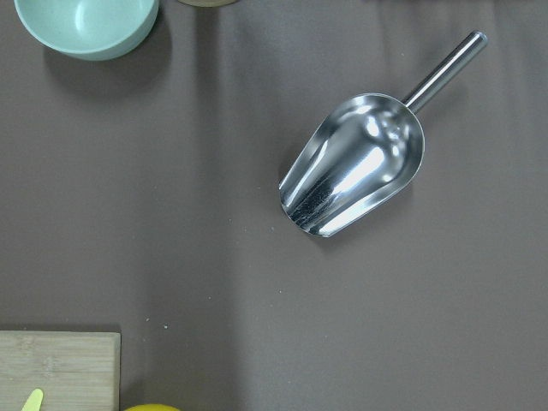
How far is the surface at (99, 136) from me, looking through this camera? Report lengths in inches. approximately 16.0 inches
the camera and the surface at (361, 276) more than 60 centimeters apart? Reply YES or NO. NO
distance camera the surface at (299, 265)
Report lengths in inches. approximately 15.5 inches
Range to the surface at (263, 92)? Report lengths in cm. approximately 40.9 centimeters
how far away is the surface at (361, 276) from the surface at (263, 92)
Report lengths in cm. approximately 21.1 centimeters
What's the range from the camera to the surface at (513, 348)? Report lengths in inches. approximately 15.1 inches
